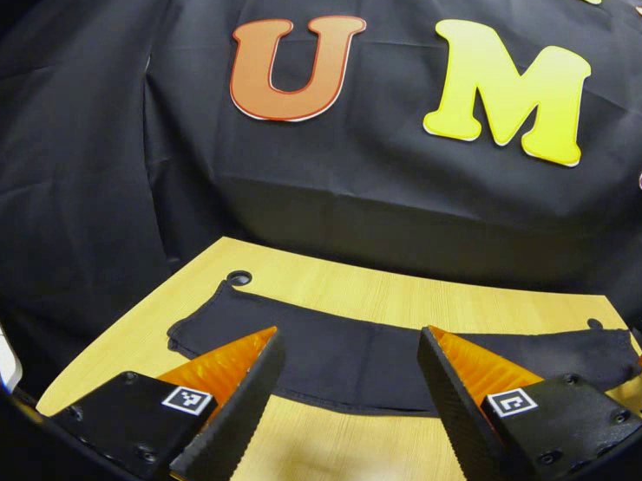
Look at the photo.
Q1. Estimate how far from the lens the spot at (222, 113) is. (in inches)
A1. 21.8 inches, roughly.

Q2. If you stretched a string from the spot at (543, 155) straight to the spot at (222, 113), how long would it be in inches?
A2. About 27.5 inches apart.

Q3. Give the depth of the spot at (371, 117) relative to the camera. (in inches)
A3. Approximately 18.6 inches.

Q4. The spot at (350, 431) or the spot at (394, 347): which one is farther away from the camera?
A4. The spot at (394, 347) is further away.

Q5. Which lies at a shorter distance from the camera: the spot at (543, 155) or the spot at (258, 88)?
A5. The spot at (543, 155) is nearer.

Q6. What's the z-distance of the spot at (145, 327) from the camera in inches?
A6. The depth is 15.0 inches.

